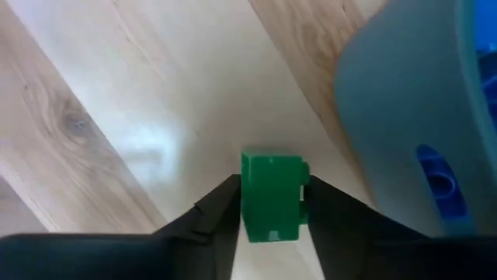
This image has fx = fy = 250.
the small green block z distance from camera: 3.5 in
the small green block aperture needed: 0.8 in
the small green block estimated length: 1.2 in
